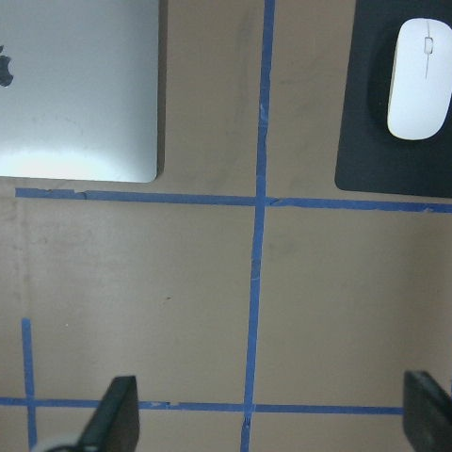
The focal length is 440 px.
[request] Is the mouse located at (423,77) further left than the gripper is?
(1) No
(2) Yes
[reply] 1
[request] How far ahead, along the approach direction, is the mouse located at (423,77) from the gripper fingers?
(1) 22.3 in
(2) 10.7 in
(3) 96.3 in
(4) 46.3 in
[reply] 2
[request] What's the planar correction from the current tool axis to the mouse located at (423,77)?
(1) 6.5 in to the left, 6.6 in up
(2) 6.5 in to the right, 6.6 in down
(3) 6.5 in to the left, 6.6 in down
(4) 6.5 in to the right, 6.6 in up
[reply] 4
